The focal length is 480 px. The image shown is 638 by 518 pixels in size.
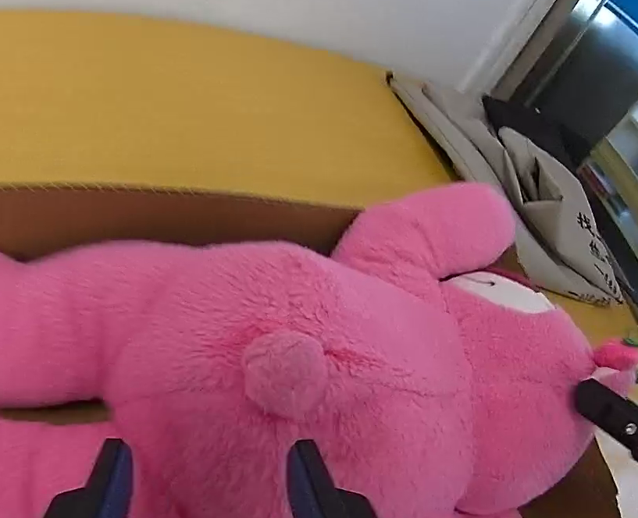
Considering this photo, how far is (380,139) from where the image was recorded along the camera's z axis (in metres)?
0.62

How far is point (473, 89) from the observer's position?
2.809 feet

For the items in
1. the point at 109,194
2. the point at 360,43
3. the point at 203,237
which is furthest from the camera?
the point at 360,43

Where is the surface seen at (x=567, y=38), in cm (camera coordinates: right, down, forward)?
(49.0, -42.1, 76.4)

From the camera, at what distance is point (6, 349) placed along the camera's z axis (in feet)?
0.60

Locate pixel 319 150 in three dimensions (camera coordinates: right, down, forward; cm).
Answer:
(0.3, -12.1, 53.2)

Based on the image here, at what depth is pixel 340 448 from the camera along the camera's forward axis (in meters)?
0.18

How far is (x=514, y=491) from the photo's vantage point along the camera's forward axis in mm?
217

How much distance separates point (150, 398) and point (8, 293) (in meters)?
0.09

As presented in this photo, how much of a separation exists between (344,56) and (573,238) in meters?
0.43

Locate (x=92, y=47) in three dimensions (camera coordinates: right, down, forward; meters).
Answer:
(-0.239, -0.249, 0.469)

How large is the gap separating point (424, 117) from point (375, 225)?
0.41 metres

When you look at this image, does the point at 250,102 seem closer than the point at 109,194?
No

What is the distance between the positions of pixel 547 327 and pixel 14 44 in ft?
1.82

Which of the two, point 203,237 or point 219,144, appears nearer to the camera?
point 203,237

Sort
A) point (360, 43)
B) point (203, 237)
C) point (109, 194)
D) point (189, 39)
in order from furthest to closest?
1. point (360, 43)
2. point (189, 39)
3. point (203, 237)
4. point (109, 194)

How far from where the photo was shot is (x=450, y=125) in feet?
2.15

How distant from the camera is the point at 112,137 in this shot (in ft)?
1.29

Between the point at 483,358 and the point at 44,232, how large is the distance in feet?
0.78

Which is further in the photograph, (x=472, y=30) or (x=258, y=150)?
(x=472, y=30)

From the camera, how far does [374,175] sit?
55.2 cm

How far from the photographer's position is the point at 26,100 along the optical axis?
37.5cm

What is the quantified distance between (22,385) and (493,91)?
92.1 centimetres
